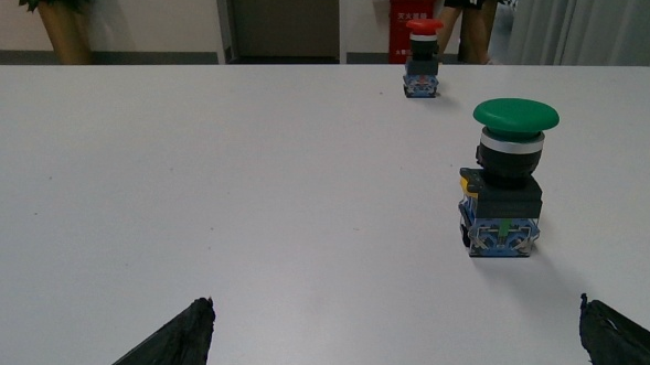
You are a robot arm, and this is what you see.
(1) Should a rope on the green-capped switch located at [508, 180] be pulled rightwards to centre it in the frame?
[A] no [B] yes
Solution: A
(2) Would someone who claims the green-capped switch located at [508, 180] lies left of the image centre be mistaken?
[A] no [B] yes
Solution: B
